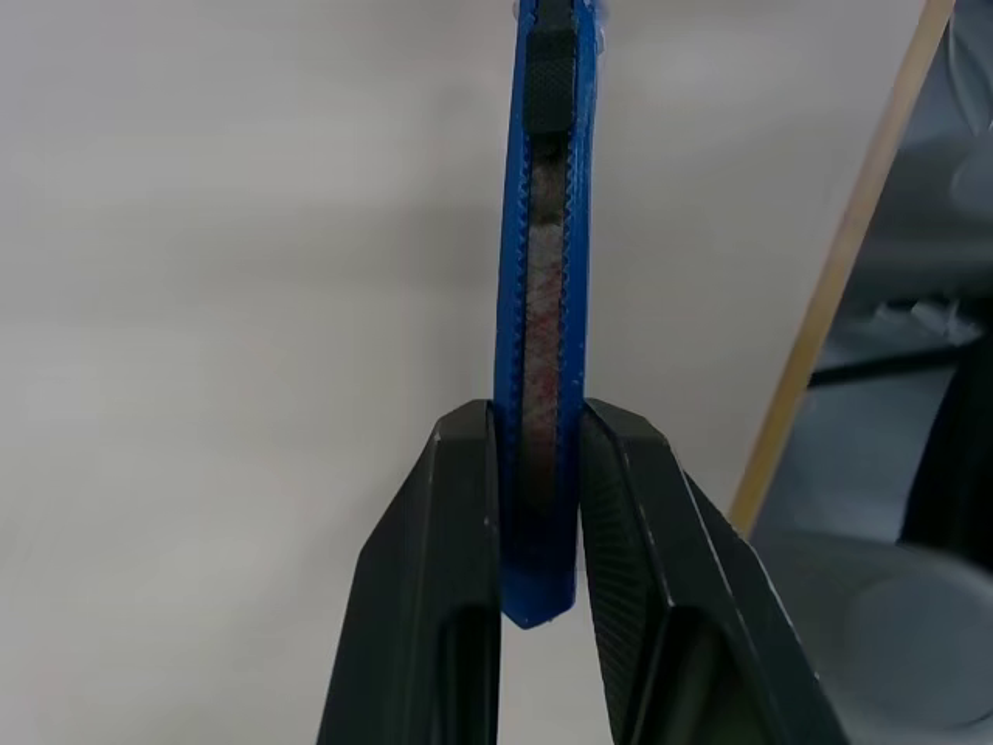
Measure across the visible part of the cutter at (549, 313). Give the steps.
True span ≈ 1.3 cm
Opposite edges: (497, 311), (586, 315)
Apparent span = sqrt((586 - 497)^2 + (315 - 311)^2) = 89 px
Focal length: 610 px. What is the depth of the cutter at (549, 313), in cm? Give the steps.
Depth = focal length * true span / apparent span = 610 * 1.3 / 89 = 8.9 cm
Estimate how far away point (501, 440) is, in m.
0.087
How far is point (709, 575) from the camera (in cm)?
6.0
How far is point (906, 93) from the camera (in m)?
0.114
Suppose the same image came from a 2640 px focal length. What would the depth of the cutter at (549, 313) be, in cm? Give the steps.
Depth = focal length * true span / apparent span = 2640 * 1.3 / 89 = 38.6 cm
